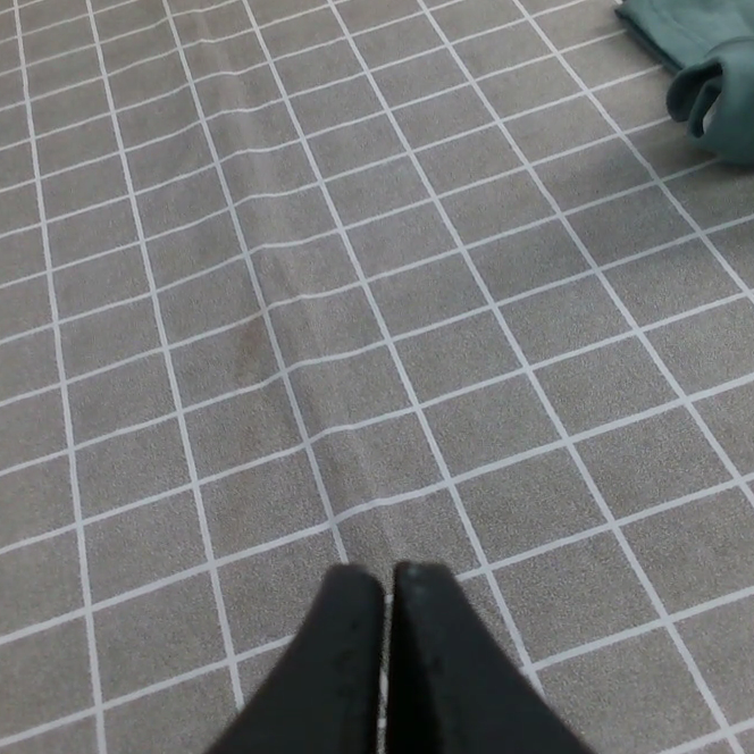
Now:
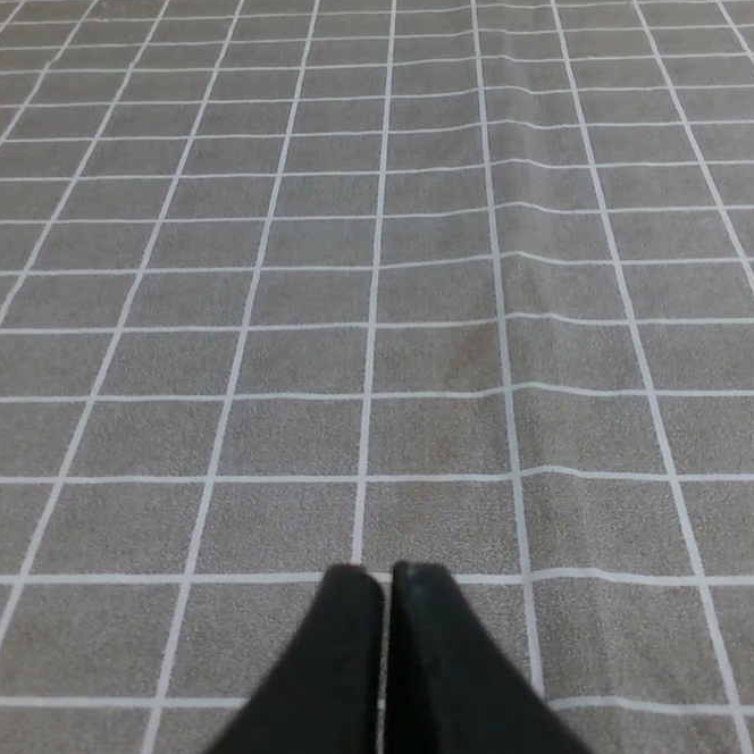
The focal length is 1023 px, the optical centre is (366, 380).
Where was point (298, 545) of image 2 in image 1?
[163, 555]
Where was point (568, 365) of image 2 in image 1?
[322, 336]
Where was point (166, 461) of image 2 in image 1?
[39, 521]
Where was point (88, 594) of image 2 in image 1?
[18, 646]
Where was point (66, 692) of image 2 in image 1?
[30, 723]
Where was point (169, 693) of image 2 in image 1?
[104, 698]
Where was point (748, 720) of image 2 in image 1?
[496, 574]
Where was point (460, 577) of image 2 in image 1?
[285, 538]
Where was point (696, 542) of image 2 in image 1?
[441, 453]
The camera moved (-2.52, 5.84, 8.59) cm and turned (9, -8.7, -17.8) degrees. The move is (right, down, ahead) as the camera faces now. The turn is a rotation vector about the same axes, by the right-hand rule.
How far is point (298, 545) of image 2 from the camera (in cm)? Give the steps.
Same point in image 1: (163, 555)
Lens distortion: small
With the camera's turn undone = (163, 555) rotated by (-9, 8.7, 17.8) degrees = (245, 669)
Disparity in y = 669 - 545 = 124 px
Pixels from centre = 669 - 380 = 289 px
Depth = (focal length * move down - pixels from centre * move ahead) / disparity = (1023 * 5.84 - 289 * 8.59) / 124 = (5974.32 - 2482.51) / 124 = 3491.81 / 124 = 28.2 cm
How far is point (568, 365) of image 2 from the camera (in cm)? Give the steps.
Same point in image 1: (322, 336)
Lens distortion: small
With the camera's turn undone = (322, 336) rotated by (-9, 8.7, 17.8) degrees = (466, 508)
Disparity in y = 508 - 365 = 143 px
Pixels from centre = 508 - 380 = 128 px
Depth = (focal length * move down - pixels from centre * move ahead) / disparity = (1023 * 5.84 - 128 * 8.59) / 143 = (5974.32 - 1099.52) / 143 = 4874.8 / 143 = 34.1 cm
